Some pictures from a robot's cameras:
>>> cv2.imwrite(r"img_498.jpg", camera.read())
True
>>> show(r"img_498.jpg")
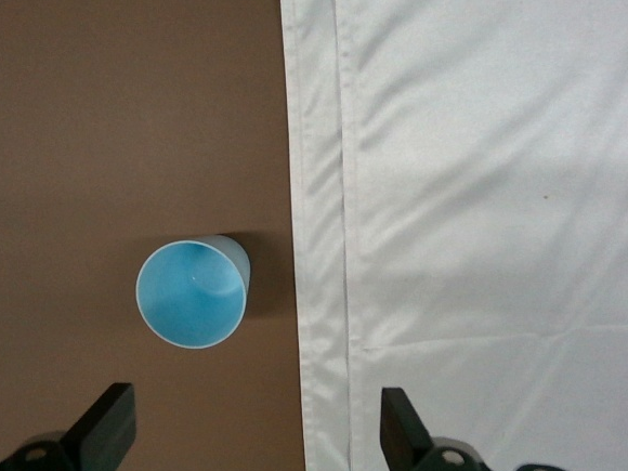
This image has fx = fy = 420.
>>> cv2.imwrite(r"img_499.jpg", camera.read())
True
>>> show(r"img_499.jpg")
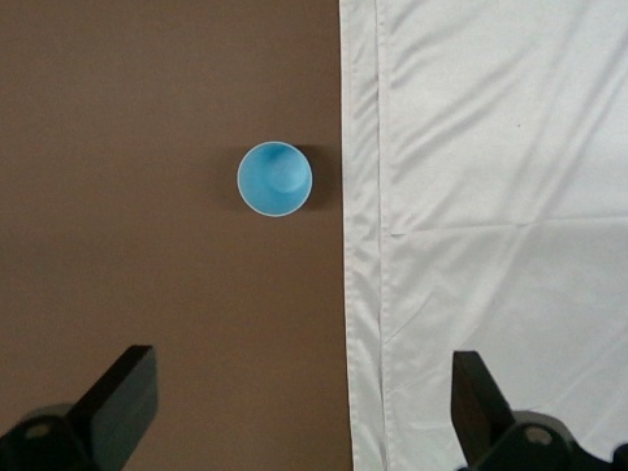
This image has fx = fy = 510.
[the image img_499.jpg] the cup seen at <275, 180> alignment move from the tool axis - 2.5 in to the left, 1.1 in up
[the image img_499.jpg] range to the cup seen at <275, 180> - 23.3 in
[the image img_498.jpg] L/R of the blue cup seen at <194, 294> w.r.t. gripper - left
